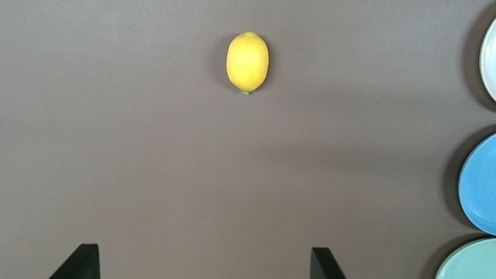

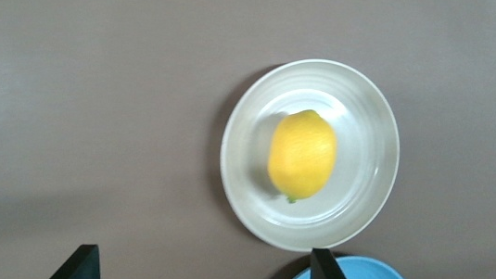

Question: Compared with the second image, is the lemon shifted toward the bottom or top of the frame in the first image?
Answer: top

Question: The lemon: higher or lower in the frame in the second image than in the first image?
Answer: lower

